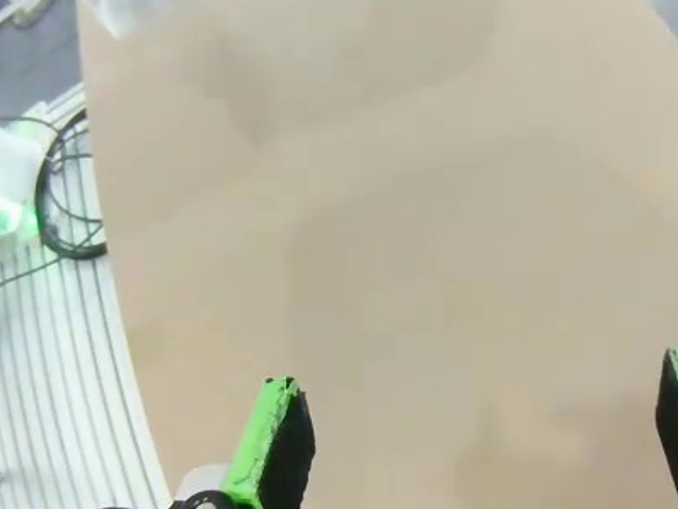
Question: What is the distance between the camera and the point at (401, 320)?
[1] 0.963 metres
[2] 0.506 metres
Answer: 2

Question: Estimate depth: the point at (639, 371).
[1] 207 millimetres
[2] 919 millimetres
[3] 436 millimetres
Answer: 3

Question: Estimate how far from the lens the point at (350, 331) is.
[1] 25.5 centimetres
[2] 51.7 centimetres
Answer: 2

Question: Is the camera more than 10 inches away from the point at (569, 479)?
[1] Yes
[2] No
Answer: 1

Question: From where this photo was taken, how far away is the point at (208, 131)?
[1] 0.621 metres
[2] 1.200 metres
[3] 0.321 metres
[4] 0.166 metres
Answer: 1

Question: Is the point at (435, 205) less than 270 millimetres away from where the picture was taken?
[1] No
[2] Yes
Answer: 1

